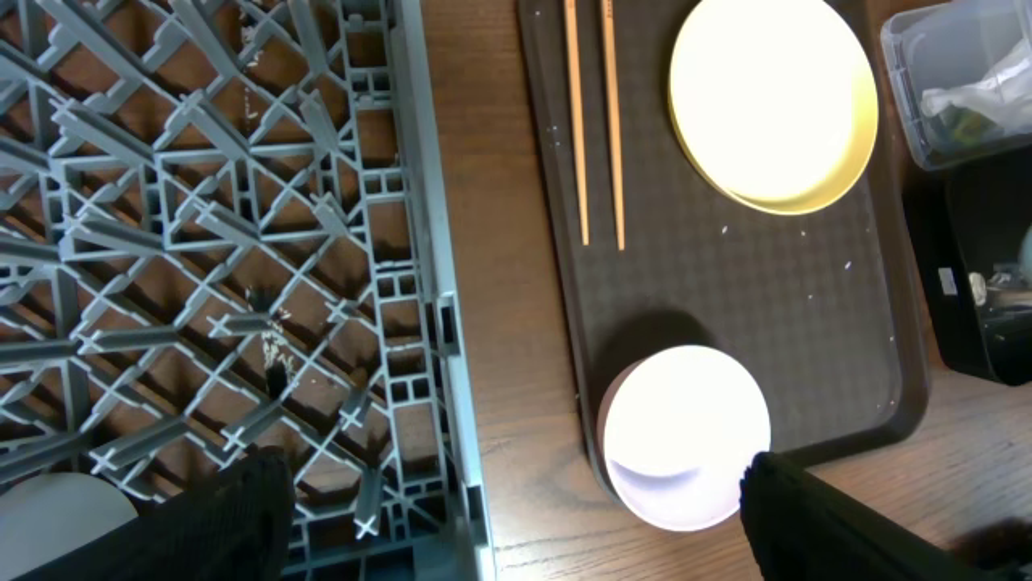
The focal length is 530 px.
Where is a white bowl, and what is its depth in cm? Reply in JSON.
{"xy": [682, 413], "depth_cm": 38.2}
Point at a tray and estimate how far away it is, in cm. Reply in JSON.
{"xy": [779, 289], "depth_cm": 41.4}
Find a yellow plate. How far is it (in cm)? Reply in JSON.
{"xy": [771, 78], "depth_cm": 41.8}
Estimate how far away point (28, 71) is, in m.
0.294
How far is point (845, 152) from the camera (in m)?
0.421
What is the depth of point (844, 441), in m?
0.420
